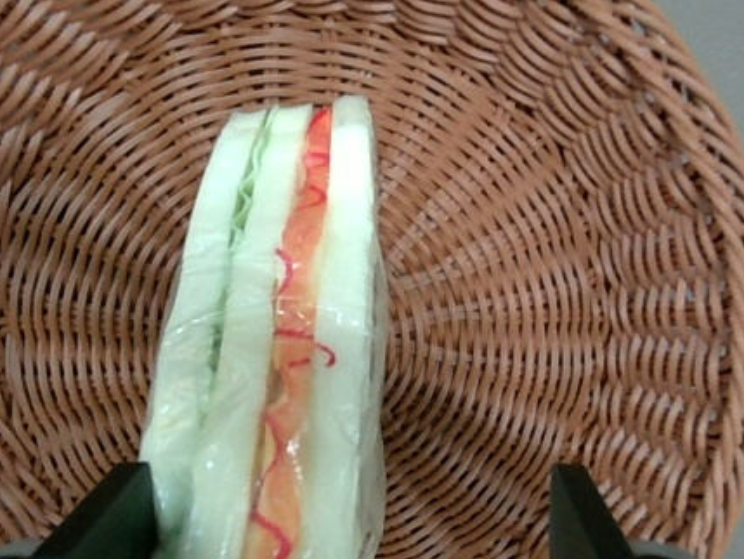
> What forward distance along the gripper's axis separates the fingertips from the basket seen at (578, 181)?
8.8 cm from the fingertips.
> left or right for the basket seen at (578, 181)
Should be right.
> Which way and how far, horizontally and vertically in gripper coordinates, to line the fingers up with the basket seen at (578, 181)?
Go 7.3 cm to the right and 6.6 cm up.
